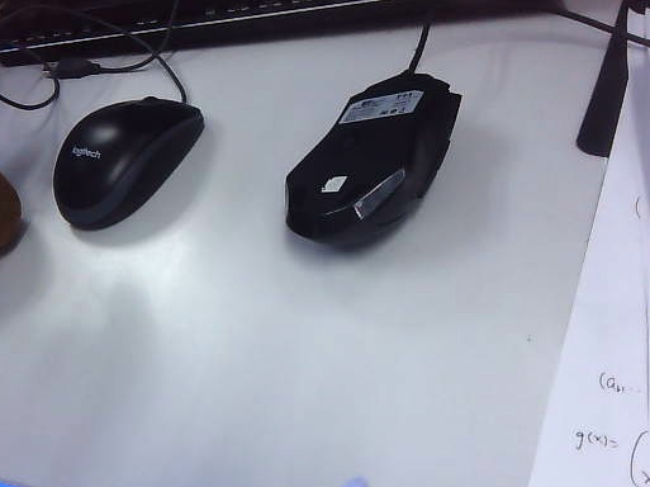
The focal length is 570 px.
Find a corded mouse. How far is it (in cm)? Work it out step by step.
Pixel: (119, 152)
Edge pixels: (65, 217), (165, 100)
Size in pixels = sqrt((165 - 65)^2 + (217 - 100)^2) = 154 px
Actual size: about 9.4 cm
Distance from the camera = focal length * actual size / size in pixels = 570 * 9.4 / 154 = 34.8 cm
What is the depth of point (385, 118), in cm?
28.5
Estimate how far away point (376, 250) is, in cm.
28.9
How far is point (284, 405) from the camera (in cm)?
24.5
